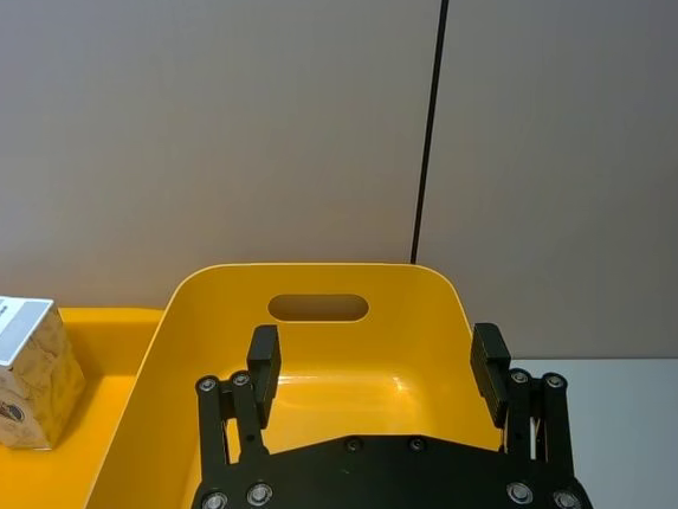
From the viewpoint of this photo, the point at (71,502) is 12.9 in away.
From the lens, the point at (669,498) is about 13.7 in away.
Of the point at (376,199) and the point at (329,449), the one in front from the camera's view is the point at (329,449).
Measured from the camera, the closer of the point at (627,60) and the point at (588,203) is the point at (627,60).
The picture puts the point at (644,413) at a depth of 15.7 in.
